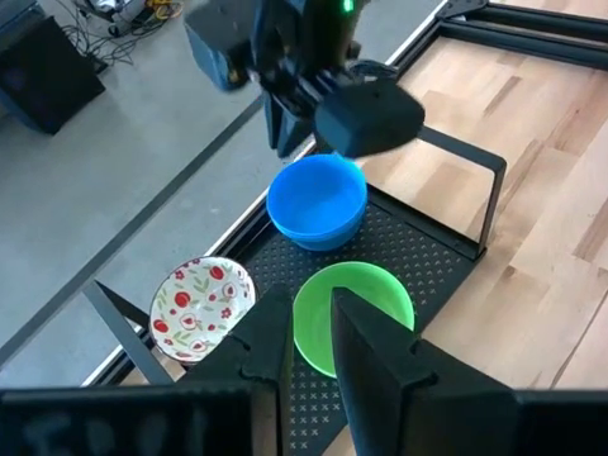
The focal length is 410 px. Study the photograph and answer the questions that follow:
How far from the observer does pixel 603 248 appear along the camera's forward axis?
1.442 feet

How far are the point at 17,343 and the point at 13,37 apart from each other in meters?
1.579

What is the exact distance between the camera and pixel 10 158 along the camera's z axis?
2.321m

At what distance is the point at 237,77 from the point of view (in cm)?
24.3

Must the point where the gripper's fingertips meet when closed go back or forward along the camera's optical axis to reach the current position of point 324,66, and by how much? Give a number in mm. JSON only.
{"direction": "forward", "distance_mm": 160}

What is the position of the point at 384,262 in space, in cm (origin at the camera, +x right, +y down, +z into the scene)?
(9.3, 4.1, 48.4)

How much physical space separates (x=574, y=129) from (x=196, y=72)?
85.95 inches

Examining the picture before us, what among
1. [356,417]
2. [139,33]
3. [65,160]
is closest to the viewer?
[356,417]

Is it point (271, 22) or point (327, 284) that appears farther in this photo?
point (327, 284)

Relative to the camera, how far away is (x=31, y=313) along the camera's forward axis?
165.3 centimetres

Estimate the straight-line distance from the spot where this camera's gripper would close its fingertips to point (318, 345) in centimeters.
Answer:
34.2

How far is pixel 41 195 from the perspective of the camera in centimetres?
206.5

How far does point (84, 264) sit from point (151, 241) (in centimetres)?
33.2

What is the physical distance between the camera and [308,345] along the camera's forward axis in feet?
1.376

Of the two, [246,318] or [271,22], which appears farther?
[271,22]

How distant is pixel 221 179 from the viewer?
1.803 meters

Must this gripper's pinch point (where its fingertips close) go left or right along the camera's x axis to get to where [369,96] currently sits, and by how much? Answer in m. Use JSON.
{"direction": "right", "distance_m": 0.036}

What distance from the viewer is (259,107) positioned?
2.014 m

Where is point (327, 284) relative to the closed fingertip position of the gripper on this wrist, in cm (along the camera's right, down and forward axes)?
(2.2, 4.1, 33.4)

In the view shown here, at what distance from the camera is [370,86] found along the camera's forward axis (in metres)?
0.258

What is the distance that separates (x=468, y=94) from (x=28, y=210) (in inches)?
86.39

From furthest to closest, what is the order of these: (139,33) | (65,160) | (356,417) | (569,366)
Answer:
(139,33), (65,160), (569,366), (356,417)

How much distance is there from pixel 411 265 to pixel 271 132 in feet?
0.764

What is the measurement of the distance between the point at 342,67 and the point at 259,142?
1.638 m

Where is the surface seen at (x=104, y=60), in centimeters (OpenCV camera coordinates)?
(-132.5, -111.5, 263.5)

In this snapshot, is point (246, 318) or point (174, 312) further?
point (174, 312)

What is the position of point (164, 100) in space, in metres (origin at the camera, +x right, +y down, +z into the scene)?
(-0.788, -0.715, 2.258)
